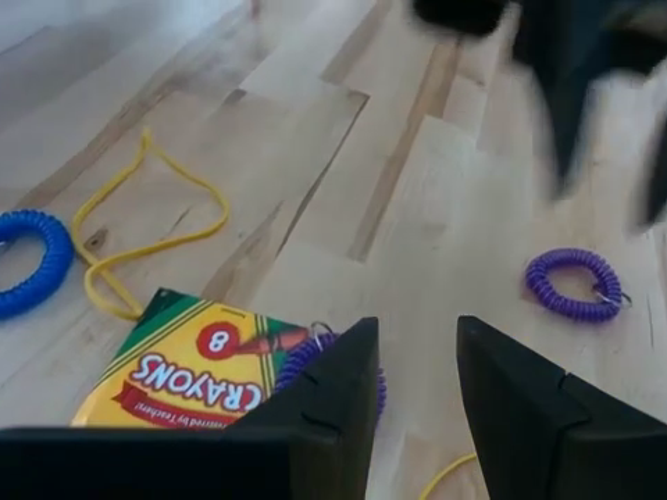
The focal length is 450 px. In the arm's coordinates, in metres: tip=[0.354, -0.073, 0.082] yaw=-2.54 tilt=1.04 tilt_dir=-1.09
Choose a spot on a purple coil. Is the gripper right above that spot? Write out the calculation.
Purple coil: at (563, 257)
Where the gripper would land: (356, 446)
Offset right in the image ≈ 0.119 m
Offset up in the image ≈ 0.111 m
Image right, in the arm's axes = (cos(yaw), sin(yaw)) = (cos(-2.54), sin(-2.54)) = (-0.824, -0.566)
Image up, in the arm's axes = (-sin(yaw), cos(yaw)) = (0.566, -0.824)
Move = offset right × image right + offset up × image up = 0.119 × (-0.824, -0.566) + 0.111 × (0.566, -0.824) = (-0.035, -0.159) m
Goal = tip + move = (0.354, -0.073) + (-0.035, -0.159) = (0.319, -0.232) m
Distance to move = √((-0.035)² + (-0.159)²) = 0.163 m
Lined up (within 0.02 m)? 0.163 ≥ 0.02, so no
